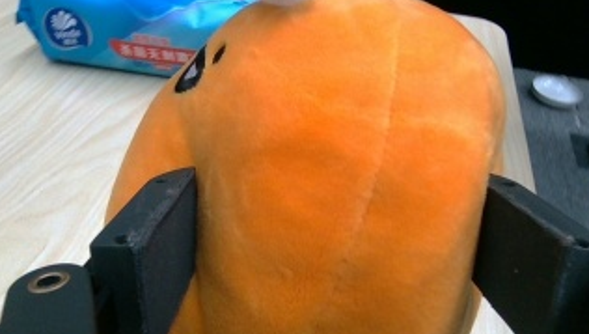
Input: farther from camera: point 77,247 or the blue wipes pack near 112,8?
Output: Comparing point 77,247 with the blue wipes pack near 112,8, the object at greater depth is the blue wipes pack near 112,8.
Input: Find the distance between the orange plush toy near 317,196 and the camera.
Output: In this image, the depth of the orange plush toy near 317,196 is roughly 7.1 cm.
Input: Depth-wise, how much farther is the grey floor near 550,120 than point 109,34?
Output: The camera's distance to the grey floor near 550,120 is greater than its distance to point 109,34 by 110.4 cm.
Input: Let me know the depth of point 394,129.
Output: In this image, the depth of point 394,129 is roughly 7.2 cm.
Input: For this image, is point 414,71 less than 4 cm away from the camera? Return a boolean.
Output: False
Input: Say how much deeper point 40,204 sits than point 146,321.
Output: Along the optical axis, point 40,204 is offset behind point 146,321 by 14.0 cm.
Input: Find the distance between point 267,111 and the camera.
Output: Point 267,111 appears at a camera distance of 7.4 cm.
